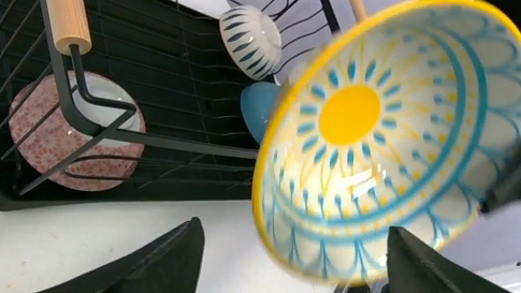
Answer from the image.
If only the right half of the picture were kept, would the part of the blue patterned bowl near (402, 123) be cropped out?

no

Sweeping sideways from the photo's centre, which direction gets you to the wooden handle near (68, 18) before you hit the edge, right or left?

left

